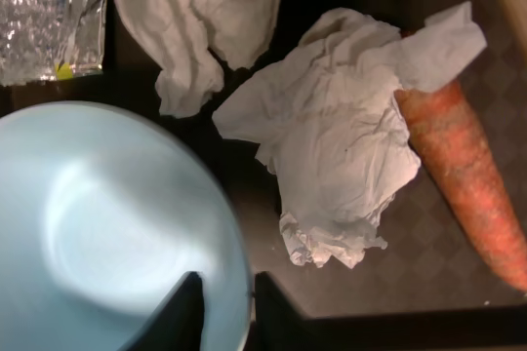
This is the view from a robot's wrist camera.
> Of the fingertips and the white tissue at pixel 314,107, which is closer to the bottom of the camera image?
the fingertips
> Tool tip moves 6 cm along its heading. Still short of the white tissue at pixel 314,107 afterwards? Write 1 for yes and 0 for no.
0
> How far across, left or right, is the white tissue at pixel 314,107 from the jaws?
3.4 cm to the right
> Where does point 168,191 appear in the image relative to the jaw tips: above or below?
above
